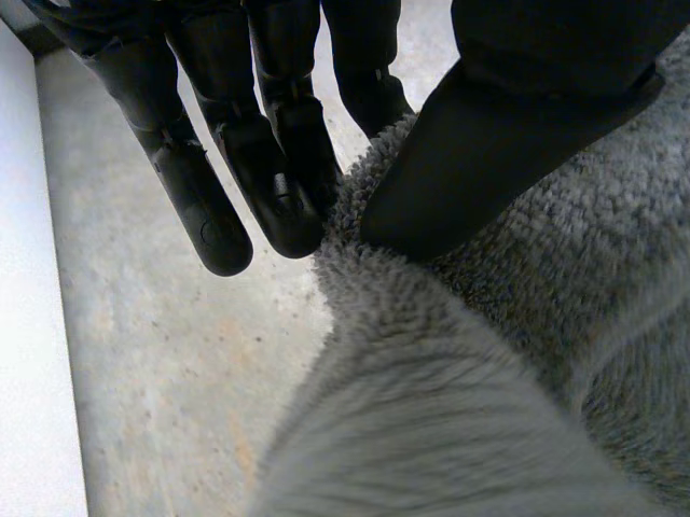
- What's the distance to the speckled floor @ (173, 366) from the camera position? Measure in cm. Leave out the unit.
= 66.1
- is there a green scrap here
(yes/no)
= No.
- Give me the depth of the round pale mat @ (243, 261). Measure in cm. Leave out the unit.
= Round pale mat not visible.
